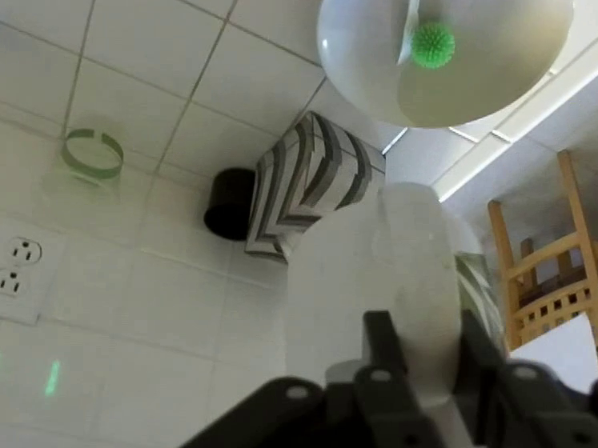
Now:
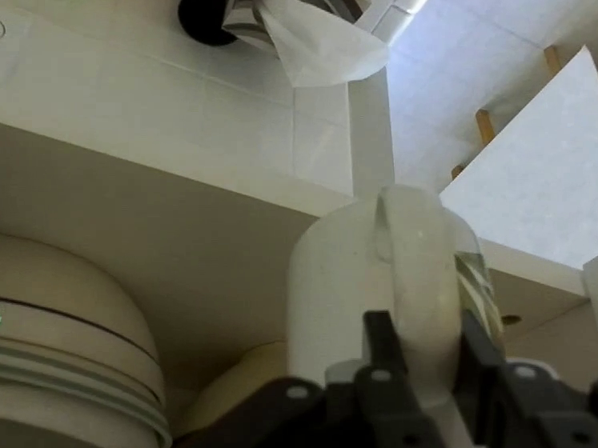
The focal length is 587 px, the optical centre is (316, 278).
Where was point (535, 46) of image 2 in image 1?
[549, 149]
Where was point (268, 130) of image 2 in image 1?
[282, 329]
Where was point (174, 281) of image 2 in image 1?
out of view
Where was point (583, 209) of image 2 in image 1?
out of view
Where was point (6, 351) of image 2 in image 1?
out of view
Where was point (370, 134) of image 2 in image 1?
hidden
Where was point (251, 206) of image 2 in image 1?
out of view
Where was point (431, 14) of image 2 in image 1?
hidden
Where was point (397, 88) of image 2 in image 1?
hidden
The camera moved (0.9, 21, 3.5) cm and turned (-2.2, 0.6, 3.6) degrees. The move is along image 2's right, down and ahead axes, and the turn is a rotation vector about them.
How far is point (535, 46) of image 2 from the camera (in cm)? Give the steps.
Match in image 1: (549, 149)
Lens distortion: small
Without the rotation = (549, 149) rotated by (2.2, -0.6, -3.6) degrees = (535, 111)
Shift in y = 111 − 46 = 65 px
Pixels from centre = 111 − 278 = -167 px
Depth = (focal length × move down − pixels from centre × move ahead) / shift = (587 × 21 − (-167) × 3.5) / 65 = (12327 − (-584.5)) / 65 = 12911.5 / 65 = 198.6 cm
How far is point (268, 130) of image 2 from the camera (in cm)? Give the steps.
Match in image 1: (282, 329)
Lens distortion: small
Without the rotation = (282, 329) rotated by (2.2, -0.6, -3.6) degrees = (278, 309)
Shift in y = 309 − 130 = 179 px
Pixels from centre = 309 − 278 = 31 px
Depth = (focal length × move down − pixels from centre × move ahead) / shift = (587 × 21 − 31 × 3.5) / 179 = (12327 − 108.5) / 179 = 12218.5 / 179 = 68.3 cm
